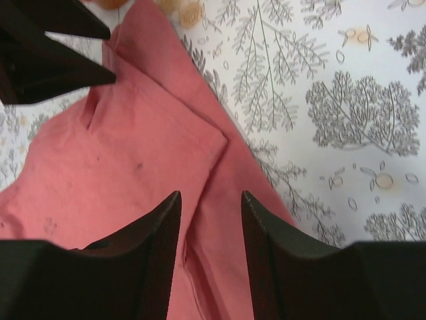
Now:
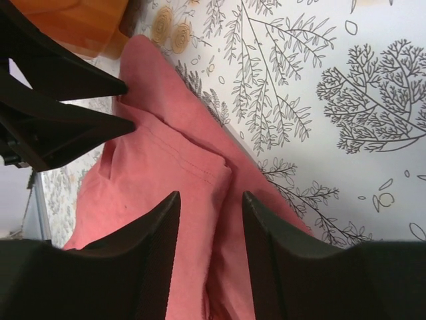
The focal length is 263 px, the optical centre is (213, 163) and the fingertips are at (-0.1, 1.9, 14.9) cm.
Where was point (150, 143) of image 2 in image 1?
[142, 103]
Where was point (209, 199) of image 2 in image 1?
[200, 163]
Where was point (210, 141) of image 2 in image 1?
[209, 114]
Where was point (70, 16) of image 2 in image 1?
out of view
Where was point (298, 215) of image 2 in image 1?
[272, 185]
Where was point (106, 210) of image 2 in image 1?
[71, 159]
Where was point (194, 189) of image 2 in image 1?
[185, 152]
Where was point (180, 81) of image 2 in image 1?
[186, 54]
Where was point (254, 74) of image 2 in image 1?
[257, 68]
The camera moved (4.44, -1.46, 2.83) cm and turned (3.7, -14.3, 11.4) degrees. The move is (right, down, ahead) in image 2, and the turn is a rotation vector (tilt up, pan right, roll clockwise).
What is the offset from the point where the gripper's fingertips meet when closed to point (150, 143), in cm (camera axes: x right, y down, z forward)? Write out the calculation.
Match in image 1: (142, 103)
Lens distortion: small
With the camera's turn undone = (142, 103) rotated by (-3.7, 14.3, -11.4) degrees = (201, 131)
Parallax in x = 201 - 150 = 51 px
Pixels from centre = 201 - 213 = -12 px
Depth = (focal length · move right - pixels from centre · move ahead) / parallax = (263 · 4.44 - (-12) · 2.83) / 51 = (1167.72 - (-33.96)) / 51 = 1201.68 / 51 = 23.6 cm
Right of the camera = (x - centre x) · depth / focal length = (150 - 213) · 23.6 / 263 = -5.7 cm
Down from the camera = (y - centre y) · depth / focal length = (143 - 163) · 23.6 / 263 = -1.8 cm
Offset = (right, down, depth) - fingertips = (-5.7, -1.8, 23.6) - (-0.1, 1.9, 14.9) = (-5.6, -3.7, 8.7) cm
Between the fingers? no
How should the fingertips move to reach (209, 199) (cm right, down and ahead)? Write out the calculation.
Match in image 1: (200, 163)
Lens distortion: small
With the camera's turn undone = (200, 163) rotated by (-3.7, 14.3, -11.4) degrees = (268, 176)
Parallax in x = 268 - 209 = 59 px
Pixels from centre = 268 - 213 = 55 px
Depth = (focal length · move right - pixels from centre · move ahead) / parallax = (263 · 4.44 - 55 · 2.83) / 59 = (1167.72 - 155.65) / 59 = 1012.07 / 59 = 17.2 cm
Right of the camera = (x - centre x) · depth / focal length = (209 - 213) · 17.2 / 263 = -0.3 cm
Down from the camera = (y - centre y) · depth / focal length = (199 - 163) · 17.2 / 263 = 2.4 cm
Offset = (right, down, depth) - fingertips = (-0.3, 2.4, 17.2) - (-0.1, 1.9, 14.9) = (-0.2, 0.5, 2.3) cm
Between the fingers? no
